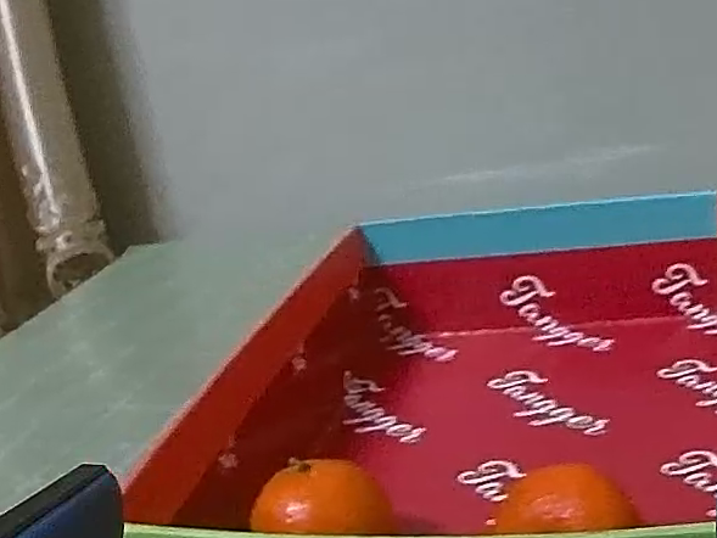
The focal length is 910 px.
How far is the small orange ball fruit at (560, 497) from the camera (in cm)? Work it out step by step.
Real span ≈ 3.1 cm
Edges: (504, 499), (625, 496)
Apparent span = √((625 − 504)² + (499 − 496)²) = 121 px
Distance from the camera = focal length × real span ÷ apparent span = 910 × 3.1 ÷ 121 = 23.3 cm
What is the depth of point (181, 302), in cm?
54.8
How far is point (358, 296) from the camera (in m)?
0.407
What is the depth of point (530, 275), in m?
0.407
